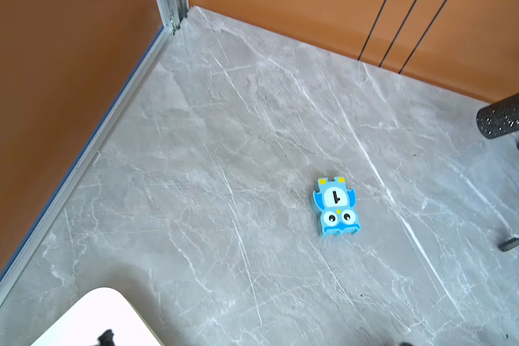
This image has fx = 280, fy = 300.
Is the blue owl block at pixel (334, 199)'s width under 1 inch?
no
